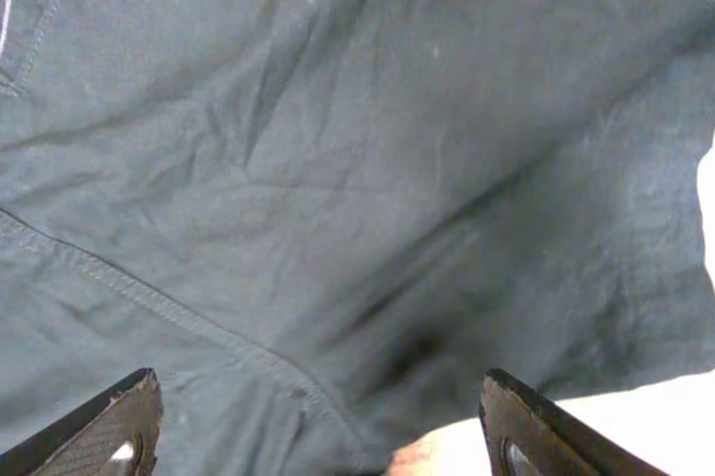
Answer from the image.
From the camera's perspective on the wrist, up or down to point at the thin white label near 1,35? Format: JSON
Answer:
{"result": "up"}
Please report the left/right offset of the cloth near 297,198 from the gripper. In mm, please. Format: JSON Use signs: + is right.
Answer:
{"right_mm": -15}
To get my fingers lined up with the thin white label near 1,35, which way and how far do I move sideways (mm)? Format: JSON Positive means right.
Answer:
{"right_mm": -156}
Compute the distance along the gripper's forward axis from the finger tips to the cloth near 297,198. In mm, please. Format: JSON
Answer:
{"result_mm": 147}
How far does the arm still need to advance before the fingertips are even with the thin white label near 1,35 (mm)? Format: JSON
Answer:
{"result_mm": 157}
